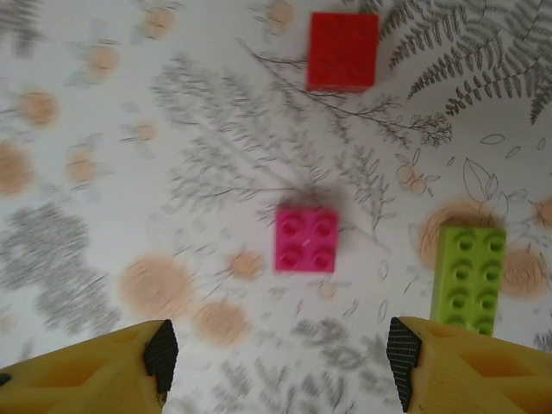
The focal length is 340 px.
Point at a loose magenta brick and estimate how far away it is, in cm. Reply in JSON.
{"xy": [306, 239], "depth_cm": 16.7}
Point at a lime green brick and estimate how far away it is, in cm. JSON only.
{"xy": [467, 276], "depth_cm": 17.9}
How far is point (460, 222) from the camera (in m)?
0.185
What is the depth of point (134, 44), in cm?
17.3
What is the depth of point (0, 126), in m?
0.179
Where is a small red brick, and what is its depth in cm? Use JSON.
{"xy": [342, 51], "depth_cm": 15.4}
